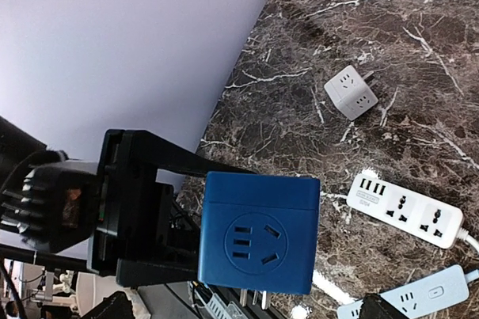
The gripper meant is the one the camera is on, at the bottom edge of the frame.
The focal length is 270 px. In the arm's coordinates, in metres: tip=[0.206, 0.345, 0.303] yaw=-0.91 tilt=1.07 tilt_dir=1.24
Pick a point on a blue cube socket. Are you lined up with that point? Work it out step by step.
Blue cube socket: at (259, 225)
Going straight down, the gripper lands at: (412, 274)
Offset right in the picture ≈ -0.014 m
Offset up in the picture ≈ 0.040 m
Picture right, in the arm's axes = (cos(yaw), sin(yaw)) = (cos(-0.91), sin(-0.91)) = (0.614, -0.790)
Picture up, in the arm's axes = (-sin(yaw), cos(yaw)) = (0.790, 0.614)
Move = offset right × picture right + offset up × picture up = -0.014 × (0.614, -0.790) + 0.040 × (0.790, 0.614) = (0.023, 0.036) m
Target = tip + move = (0.206, 0.345) + (0.023, 0.036) = (0.229, 0.381) m
Length of the move = √(0.023² + 0.036²) = 0.043 m
Lined up (within 0.02 m)? 0.043 ≥ 0.02, so no
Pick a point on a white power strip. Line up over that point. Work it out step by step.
White power strip: at (414, 213)
Going straight down, the gripper lands at: (412, 274)
Offset right in the picture ≈ 0.018 m
Offset up in the picture ≈ 0.074 m
Picture right, in the arm's axes = (cos(yaw), sin(yaw)) = (cos(-0.91), sin(-0.91)) = (0.614, -0.790)
Picture up, in the arm's axes = (-sin(yaw), cos(yaw)) = (0.790, 0.614)
Move = offset right × picture right + offset up × picture up = 0.018 × (0.614, -0.790) + 0.074 × (0.790, 0.614) = (0.070, 0.031) m
Target = tip + move = (0.206, 0.345) + (0.070, 0.031) = (0.276, 0.376) m
Length of the move = √(0.070² + 0.031²) = 0.077 m
Already lined up (within 0.02 m)? 0.077 ≥ 0.02, so no
